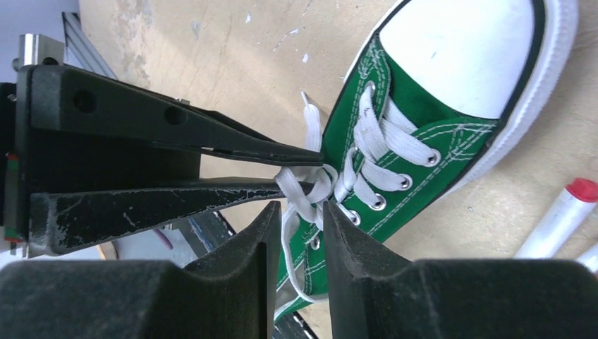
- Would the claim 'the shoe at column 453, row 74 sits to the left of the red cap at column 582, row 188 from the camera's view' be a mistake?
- no
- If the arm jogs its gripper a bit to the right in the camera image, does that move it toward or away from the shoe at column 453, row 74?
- toward
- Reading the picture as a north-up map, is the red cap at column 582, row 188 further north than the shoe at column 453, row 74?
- no
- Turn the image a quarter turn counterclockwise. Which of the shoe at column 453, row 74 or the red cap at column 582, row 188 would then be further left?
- the shoe
